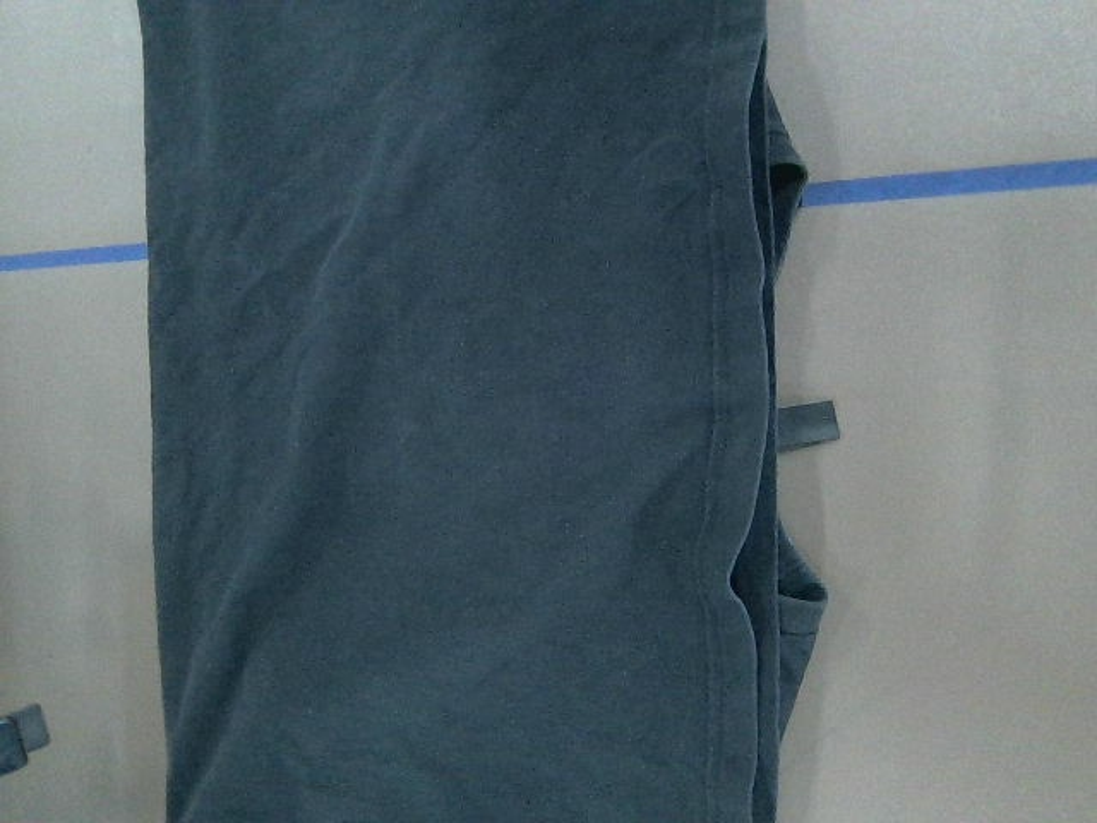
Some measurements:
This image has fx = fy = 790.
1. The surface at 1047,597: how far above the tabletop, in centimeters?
0 cm
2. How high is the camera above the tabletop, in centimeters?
35 cm
